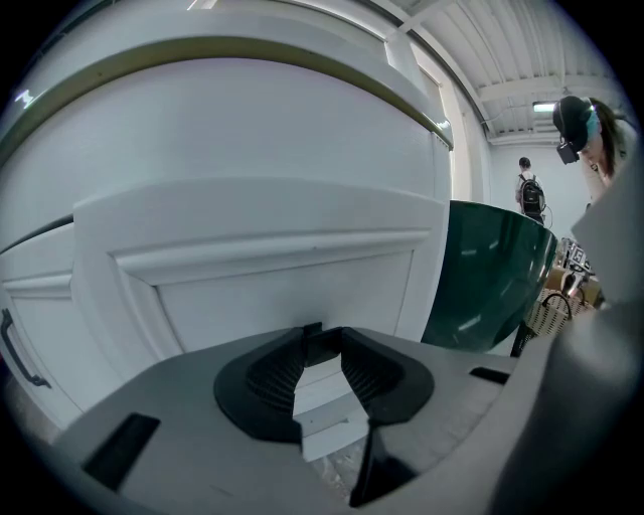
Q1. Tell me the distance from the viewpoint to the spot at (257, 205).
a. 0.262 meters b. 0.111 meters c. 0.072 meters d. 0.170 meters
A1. c

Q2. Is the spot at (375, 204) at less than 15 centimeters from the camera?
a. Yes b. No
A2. a

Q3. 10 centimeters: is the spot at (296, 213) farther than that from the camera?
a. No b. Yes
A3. a

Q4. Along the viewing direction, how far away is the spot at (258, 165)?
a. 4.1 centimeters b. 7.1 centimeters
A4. b

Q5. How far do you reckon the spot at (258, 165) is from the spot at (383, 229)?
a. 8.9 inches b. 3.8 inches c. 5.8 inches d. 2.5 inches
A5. b

